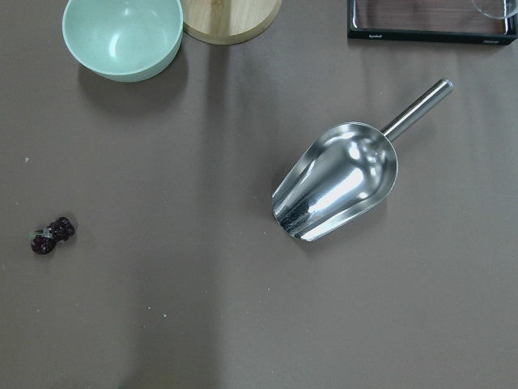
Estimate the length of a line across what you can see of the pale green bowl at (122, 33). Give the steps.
True span ≈ 12.7 cm
Edge pixels: (64, 41), (180, 41)
Span in pixels = 180 - 64 = 116 px
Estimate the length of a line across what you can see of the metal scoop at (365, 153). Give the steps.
True span ≈ 8.6 cm
Edge pixels: (338, 126), (394, 182)
Span in pixels = sqrt((394 - 338)^2 + (182 - 126)^2) = 79 px
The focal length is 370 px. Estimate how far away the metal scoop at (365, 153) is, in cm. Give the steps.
Depth = focal length * true span / span in pixels = 370 * 8.6 / 79 = 40.3 cm
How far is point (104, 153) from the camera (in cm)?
44.7
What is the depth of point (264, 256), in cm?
42.7
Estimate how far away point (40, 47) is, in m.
0.471
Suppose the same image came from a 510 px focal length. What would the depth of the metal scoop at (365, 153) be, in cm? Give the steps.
Depth = focal length * true span / span in pixels = 510 * 8.6 / 79 = 55.5 cm
